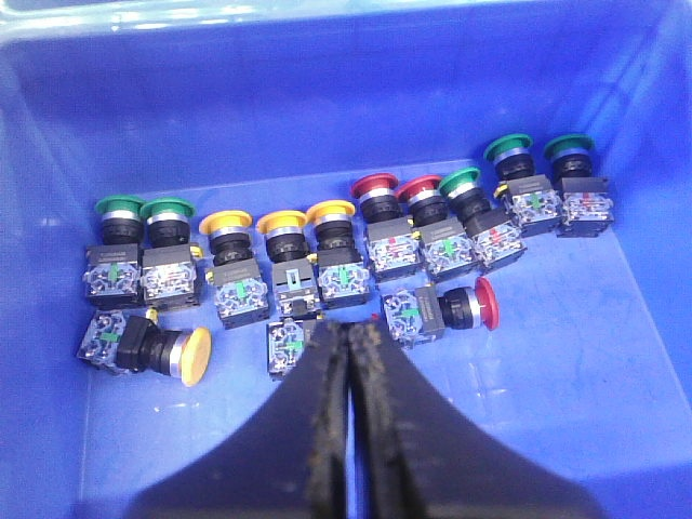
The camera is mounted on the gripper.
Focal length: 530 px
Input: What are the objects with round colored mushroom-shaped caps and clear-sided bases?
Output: Push button switches
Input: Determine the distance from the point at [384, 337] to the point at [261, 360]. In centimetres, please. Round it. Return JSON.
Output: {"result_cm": 28}
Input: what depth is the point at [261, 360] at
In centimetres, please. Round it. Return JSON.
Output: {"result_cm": 37}
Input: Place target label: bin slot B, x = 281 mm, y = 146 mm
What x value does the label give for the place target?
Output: 281 mm
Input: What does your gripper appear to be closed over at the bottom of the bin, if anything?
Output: Possibly a push button switch
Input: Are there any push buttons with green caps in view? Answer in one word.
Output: Yes
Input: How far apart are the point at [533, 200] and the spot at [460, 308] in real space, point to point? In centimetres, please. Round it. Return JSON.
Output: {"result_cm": 10}
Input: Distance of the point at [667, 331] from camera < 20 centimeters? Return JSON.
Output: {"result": false}
